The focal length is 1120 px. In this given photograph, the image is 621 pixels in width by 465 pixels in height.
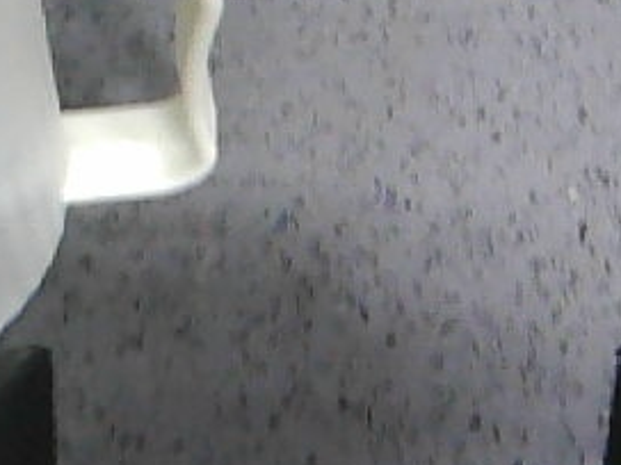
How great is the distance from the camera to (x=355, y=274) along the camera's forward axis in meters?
0.226

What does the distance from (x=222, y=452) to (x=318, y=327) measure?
3.0 cm

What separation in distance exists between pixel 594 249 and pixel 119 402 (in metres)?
0.100

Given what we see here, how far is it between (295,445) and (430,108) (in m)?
0.079

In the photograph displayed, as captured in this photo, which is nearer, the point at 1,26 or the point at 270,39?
the point at 1,26

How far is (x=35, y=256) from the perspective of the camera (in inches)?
8.12

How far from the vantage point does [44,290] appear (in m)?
0.221

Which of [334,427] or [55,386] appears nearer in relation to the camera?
[55,386]

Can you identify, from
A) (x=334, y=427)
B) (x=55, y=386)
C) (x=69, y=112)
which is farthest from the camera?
(x=69, y=112)

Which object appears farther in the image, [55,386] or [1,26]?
[1,26]

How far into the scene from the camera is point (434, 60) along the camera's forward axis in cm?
24.7

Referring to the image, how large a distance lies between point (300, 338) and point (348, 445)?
2.2 cm

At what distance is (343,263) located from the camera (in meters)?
0.227

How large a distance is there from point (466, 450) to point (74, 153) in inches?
3.67

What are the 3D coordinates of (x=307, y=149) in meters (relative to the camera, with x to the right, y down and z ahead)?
(-0.001, -0.018, 0.236)

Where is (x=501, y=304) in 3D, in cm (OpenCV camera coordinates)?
(3.8, 1.4, 22.6)

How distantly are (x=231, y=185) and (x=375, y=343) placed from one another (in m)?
0.044

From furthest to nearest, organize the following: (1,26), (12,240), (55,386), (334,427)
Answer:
1. (334,427)
2. (12,240)
3. (1,26)
4. (55,386)

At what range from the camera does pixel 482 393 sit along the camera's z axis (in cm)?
21.9

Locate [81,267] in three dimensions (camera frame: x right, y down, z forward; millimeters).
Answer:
(-45, 7, 223)

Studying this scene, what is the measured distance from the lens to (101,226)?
22.7 cm

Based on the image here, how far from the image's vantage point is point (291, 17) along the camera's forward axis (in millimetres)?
248

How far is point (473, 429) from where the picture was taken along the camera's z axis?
21.6 centimetres
